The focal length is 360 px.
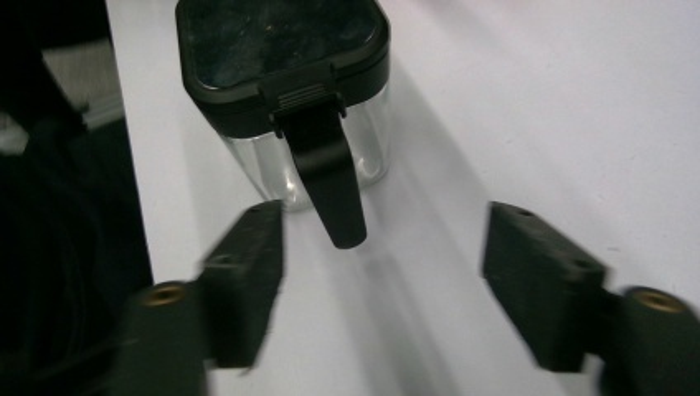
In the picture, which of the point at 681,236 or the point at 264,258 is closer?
the point at 264,258

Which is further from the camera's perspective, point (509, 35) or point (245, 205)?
point (509, 35)

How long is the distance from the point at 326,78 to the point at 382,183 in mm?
87

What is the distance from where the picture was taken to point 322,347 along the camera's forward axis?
6.34 inches

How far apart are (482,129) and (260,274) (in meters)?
0.17

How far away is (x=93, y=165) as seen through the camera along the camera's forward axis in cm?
32.7

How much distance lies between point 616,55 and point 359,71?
0.627ft

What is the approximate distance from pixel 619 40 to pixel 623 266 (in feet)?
0.49

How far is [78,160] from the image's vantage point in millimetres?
330

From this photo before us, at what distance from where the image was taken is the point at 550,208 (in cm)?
17.8

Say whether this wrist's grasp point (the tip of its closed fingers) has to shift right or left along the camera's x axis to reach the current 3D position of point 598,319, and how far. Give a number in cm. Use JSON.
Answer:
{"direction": "right", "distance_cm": 3.7}

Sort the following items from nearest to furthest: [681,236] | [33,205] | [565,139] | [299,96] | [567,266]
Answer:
[567,266] < [299,96] < [681,236] < [565,139] < [33,205]

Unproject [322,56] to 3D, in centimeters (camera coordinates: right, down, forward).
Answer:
(-0.9, -4.7, 12.1)

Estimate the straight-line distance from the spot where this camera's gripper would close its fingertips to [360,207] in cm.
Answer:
1.3

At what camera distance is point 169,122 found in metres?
0.23

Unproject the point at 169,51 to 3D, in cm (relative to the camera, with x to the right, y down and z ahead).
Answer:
(-13.3, -10.8, 26.4)

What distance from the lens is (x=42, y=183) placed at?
306 millimetres

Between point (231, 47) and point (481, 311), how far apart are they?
149mm

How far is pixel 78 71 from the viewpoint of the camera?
111.3 cm

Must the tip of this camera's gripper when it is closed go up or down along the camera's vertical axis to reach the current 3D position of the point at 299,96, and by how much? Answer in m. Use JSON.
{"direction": "up", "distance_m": 0.039}

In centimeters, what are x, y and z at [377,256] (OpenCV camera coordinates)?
(1.4, 2.9, 17.7)

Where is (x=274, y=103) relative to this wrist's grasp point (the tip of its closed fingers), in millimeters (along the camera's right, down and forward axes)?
(-33, -37, 4)

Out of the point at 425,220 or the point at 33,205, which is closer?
the point at 425,220

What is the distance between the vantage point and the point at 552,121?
0.658 ft

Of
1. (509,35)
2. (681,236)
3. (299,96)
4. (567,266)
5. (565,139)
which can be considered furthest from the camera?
(509,35)

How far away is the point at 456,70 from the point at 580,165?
91 millimetres

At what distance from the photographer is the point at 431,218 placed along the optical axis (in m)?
0.18
